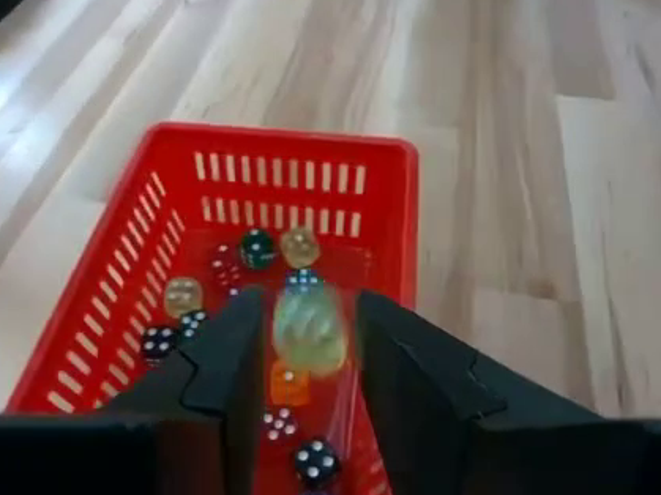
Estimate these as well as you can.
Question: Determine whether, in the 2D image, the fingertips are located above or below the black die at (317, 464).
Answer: Above.

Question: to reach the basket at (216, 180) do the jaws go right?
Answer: No.

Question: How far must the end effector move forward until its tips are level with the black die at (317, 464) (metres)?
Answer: 0.040 m.

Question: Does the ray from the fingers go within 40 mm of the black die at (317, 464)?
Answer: No.

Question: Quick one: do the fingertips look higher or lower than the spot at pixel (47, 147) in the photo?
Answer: Lower.

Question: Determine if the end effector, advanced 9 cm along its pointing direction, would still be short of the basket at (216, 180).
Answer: Yes.

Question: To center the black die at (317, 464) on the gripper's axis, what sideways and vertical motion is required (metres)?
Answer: 0.008 m to the right, then 0.079 m down.

